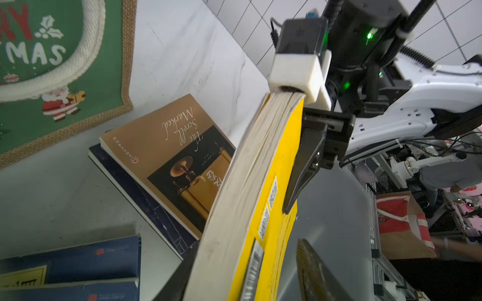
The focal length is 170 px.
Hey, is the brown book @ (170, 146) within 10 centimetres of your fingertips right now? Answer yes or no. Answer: No
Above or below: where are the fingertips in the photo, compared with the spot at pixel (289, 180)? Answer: Below
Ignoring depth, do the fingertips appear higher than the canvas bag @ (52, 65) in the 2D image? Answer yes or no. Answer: No
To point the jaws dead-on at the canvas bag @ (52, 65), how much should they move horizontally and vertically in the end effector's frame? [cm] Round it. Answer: Left 20 centimetres / up 8 centimetres
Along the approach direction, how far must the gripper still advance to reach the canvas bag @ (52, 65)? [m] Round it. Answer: About 0.12 metres
